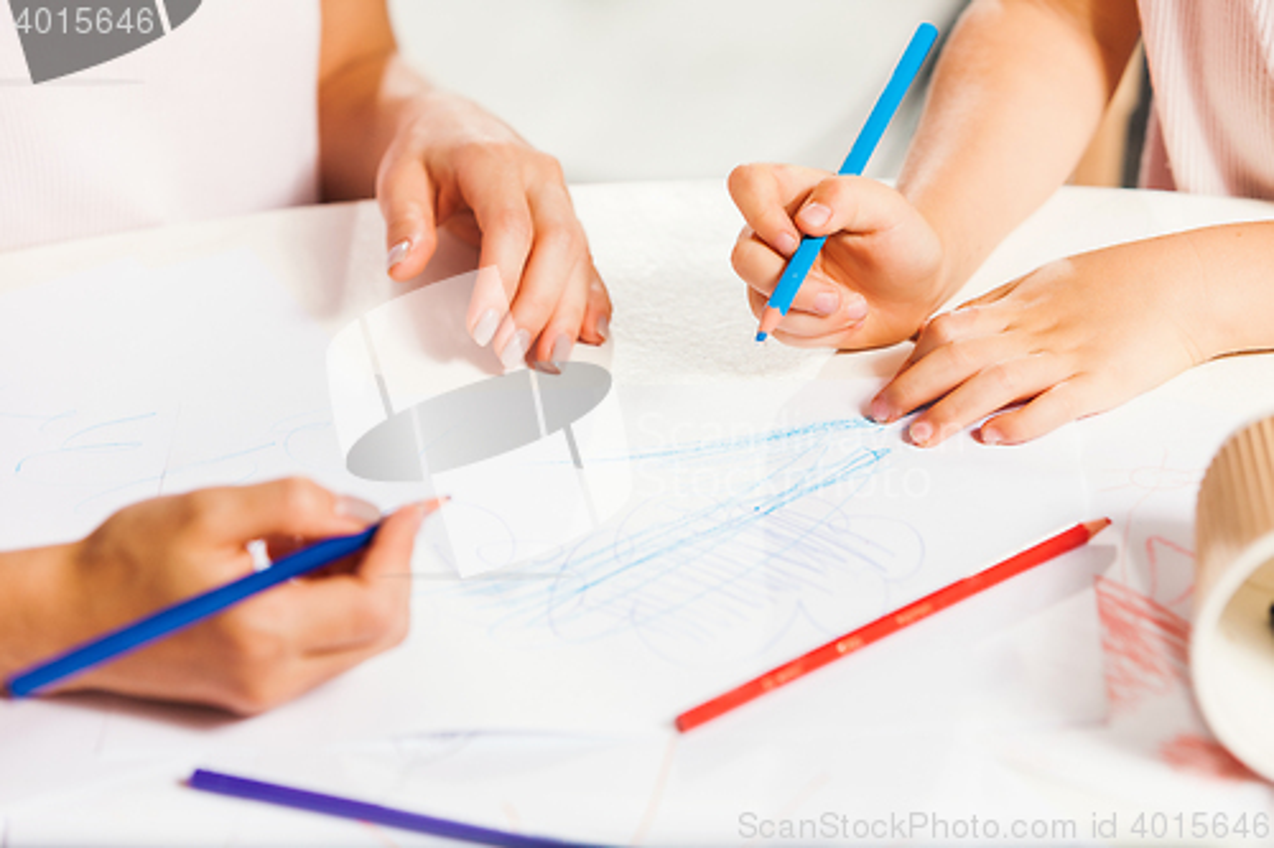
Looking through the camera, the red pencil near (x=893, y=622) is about 41.5 centimetres away.
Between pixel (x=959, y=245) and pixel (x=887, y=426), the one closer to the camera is pixel (x=887, y=426).
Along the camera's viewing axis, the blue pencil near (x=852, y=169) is 55.5 centimetres out.
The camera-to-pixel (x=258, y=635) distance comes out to 38.0 centimetres.
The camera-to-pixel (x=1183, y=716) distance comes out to 38.9 centimetres.
